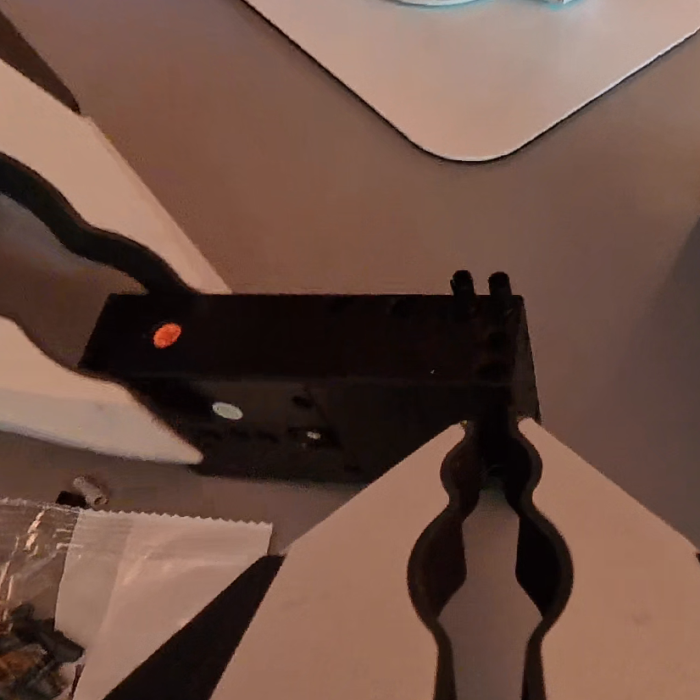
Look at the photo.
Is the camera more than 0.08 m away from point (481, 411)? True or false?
true
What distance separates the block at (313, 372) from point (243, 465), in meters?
~0.063 m
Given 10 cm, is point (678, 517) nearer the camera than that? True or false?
false
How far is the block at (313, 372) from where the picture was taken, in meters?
Approximately 0.156 m.
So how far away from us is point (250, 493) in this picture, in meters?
Depth: 0.215 m.
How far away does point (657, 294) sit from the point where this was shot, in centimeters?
Point (657, 294) sits about 24.1 cm away.
